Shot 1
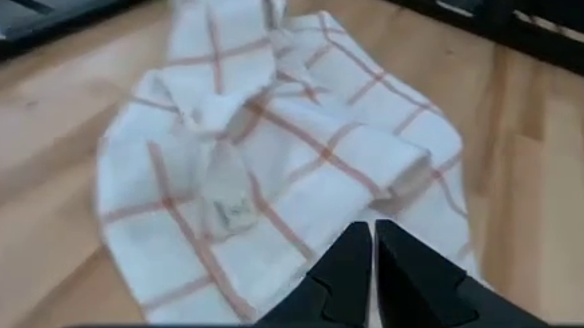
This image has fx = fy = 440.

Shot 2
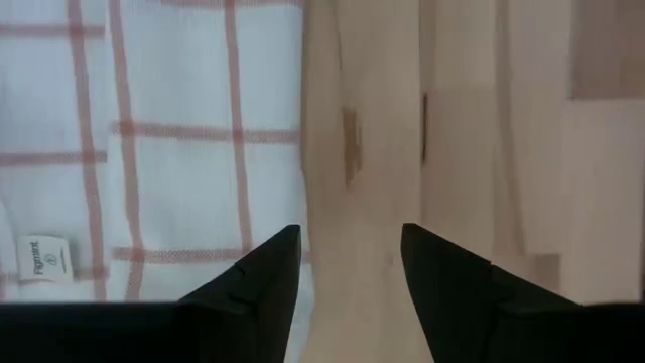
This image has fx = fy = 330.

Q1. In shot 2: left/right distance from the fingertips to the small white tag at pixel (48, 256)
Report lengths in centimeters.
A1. left: 16.7cm

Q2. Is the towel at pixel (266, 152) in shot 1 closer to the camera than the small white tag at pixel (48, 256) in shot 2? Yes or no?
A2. no

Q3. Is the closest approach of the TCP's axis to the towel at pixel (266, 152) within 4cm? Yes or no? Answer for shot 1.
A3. no

